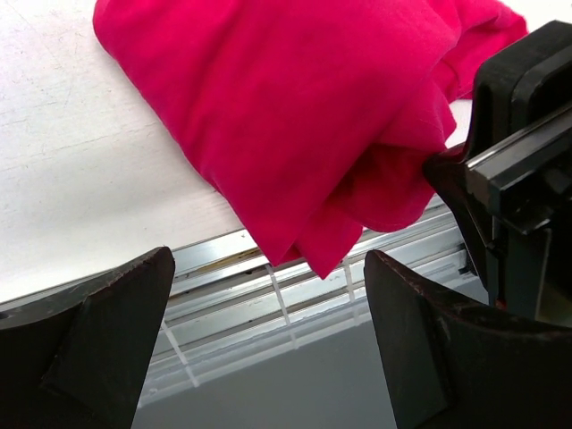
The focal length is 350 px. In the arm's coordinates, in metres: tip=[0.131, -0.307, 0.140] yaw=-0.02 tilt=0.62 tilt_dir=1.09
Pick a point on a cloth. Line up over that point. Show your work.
Cloth: pixel (307, 107)
Spot straight below the gripper: (234, 204)
Offset right in the image: about 0.035 m
Offset up in the image: about 0.059 m
Image right, in the arm's axes = (cos(yaw), sin(yaw)) = (cos(-0.02), sin(-0.02)) = (1.000, -0.020)
Image up, in the arm's axes = (-sin(yaw), cos(yaw)) = (0.020, 1.000)
Move = offset right * image right + offset up * image up = 0.035 * (1.000, -0.020) + 0.059 * (0.020, 1.000) = (0.036, 0.058) m
Goal = tip + move = (0.131, -0.307) + (0.036, 0.058) = (0.167, -0.249) m
Length of the move = sqrt(0.036^2 + 0.058^2) = 0.068 m
Already lined up (within 0.02 m)? 0.068 >= 0.02, so no
